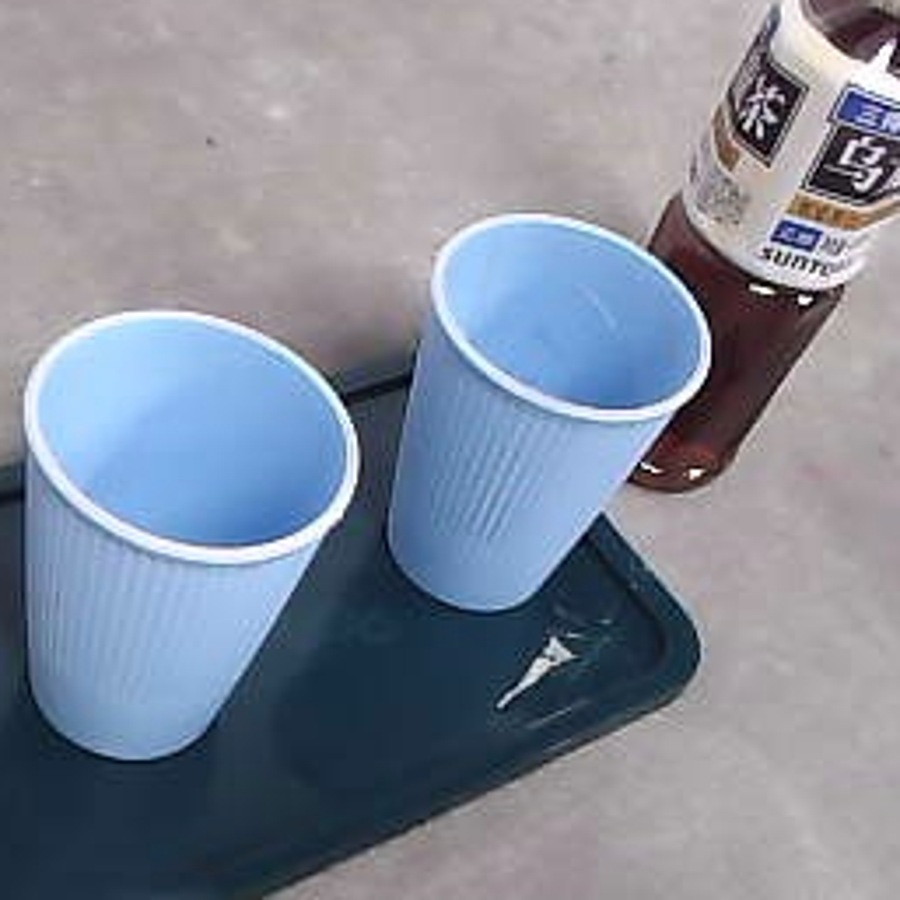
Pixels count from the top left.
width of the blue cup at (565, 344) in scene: 7.2 centimetres.
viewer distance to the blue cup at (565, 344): 50.0 centimetres.
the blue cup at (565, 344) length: 12.0 centimetres.
